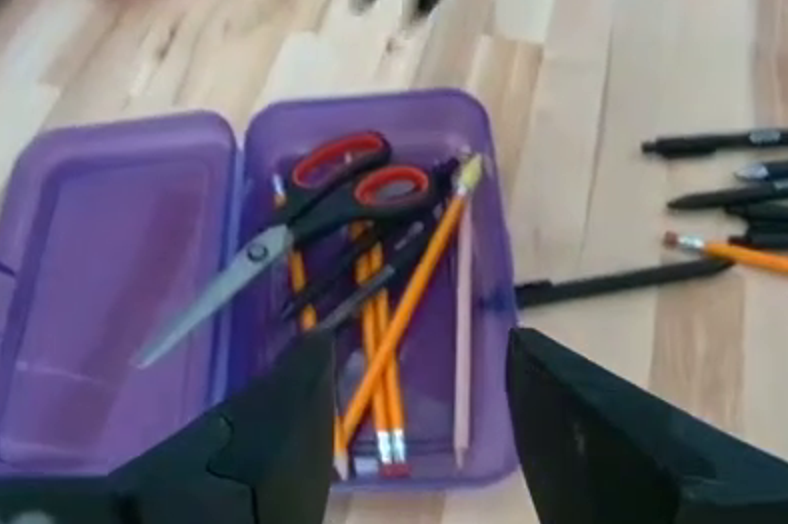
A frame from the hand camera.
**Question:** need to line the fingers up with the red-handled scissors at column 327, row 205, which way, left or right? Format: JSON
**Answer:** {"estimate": "left"}

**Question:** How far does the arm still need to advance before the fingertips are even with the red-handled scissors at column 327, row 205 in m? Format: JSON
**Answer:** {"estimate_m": 0.250}

